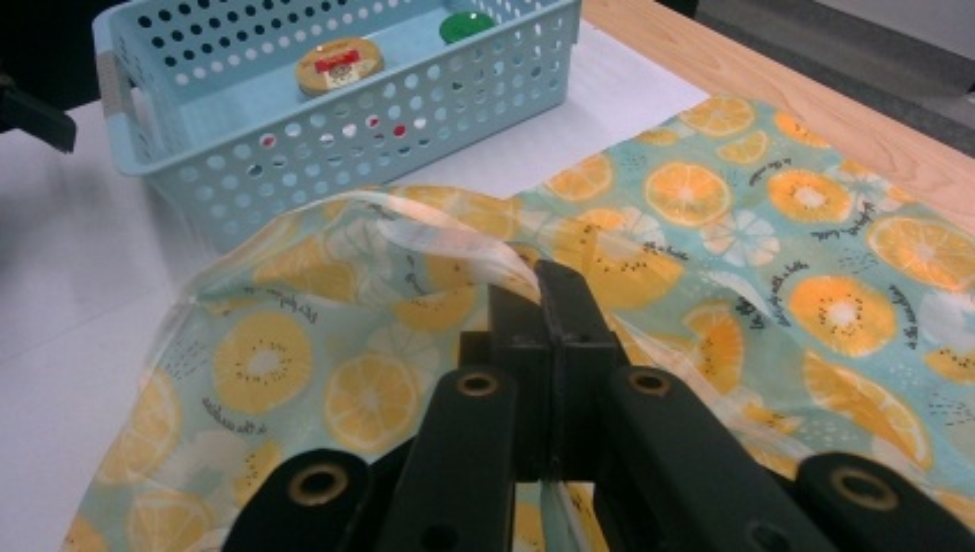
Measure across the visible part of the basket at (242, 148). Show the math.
Actual size ≈ 24.1 cm
Opposite edges: (109, 125), (509, 125)
Size in the image = 509 - 109 = 400 px
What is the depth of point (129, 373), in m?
0.28
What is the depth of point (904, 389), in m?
0.23
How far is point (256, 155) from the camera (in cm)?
27.5
